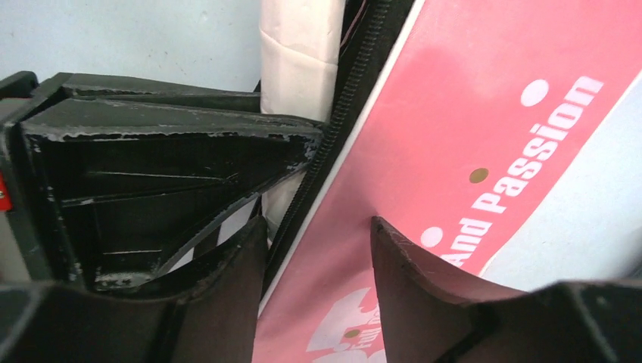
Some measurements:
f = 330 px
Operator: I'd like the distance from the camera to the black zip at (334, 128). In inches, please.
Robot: 4.4 inches
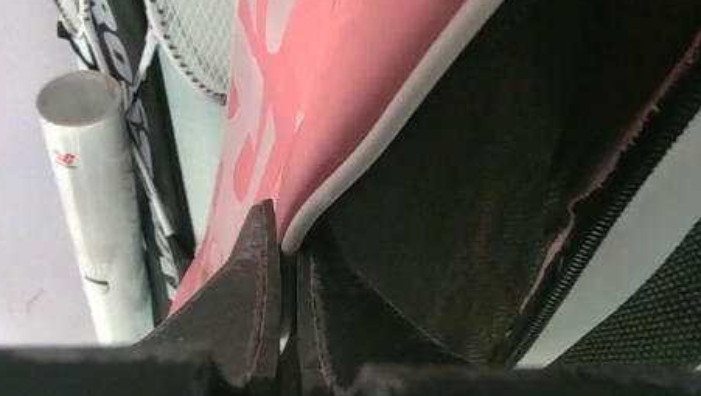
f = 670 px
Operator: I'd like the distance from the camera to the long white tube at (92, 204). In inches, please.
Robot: 22.5 inches
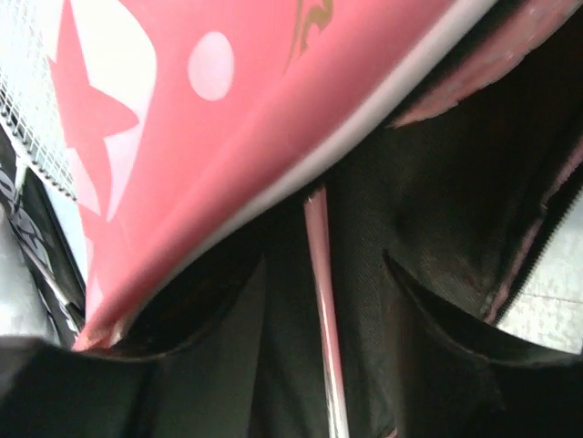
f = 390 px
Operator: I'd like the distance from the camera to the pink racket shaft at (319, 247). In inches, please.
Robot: 7.5 inches
